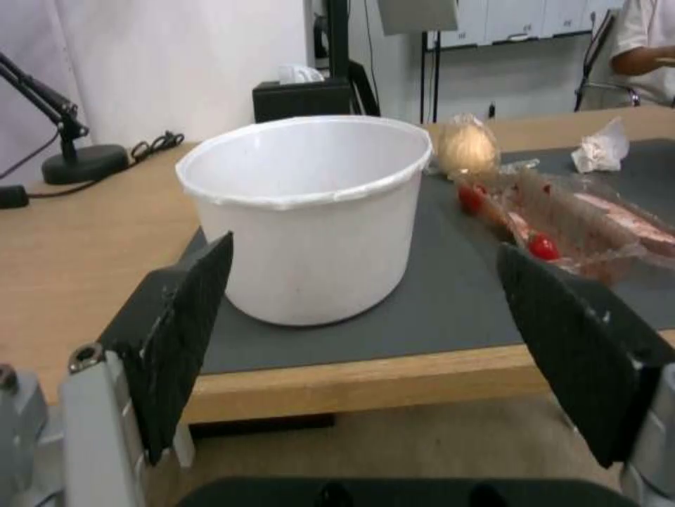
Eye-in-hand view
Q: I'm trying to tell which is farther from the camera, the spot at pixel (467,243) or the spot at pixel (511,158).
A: spot at pixel (511,158)
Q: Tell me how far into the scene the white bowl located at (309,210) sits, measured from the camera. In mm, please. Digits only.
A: 236
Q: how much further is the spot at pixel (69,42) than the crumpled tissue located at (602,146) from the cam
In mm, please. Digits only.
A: 255
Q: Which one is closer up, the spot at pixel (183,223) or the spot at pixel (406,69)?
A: spot at pixel (183,223)
